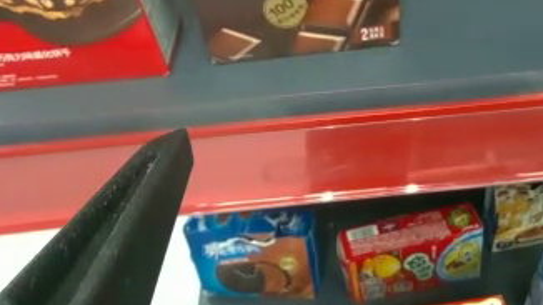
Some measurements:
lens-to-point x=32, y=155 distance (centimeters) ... 24.4
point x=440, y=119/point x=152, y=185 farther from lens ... point x=440, y=119
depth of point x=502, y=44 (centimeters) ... 23.6
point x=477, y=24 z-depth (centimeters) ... 24.8
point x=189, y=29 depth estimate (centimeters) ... 27.8
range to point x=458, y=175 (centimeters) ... 22.9
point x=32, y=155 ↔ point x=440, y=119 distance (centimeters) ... 17.0
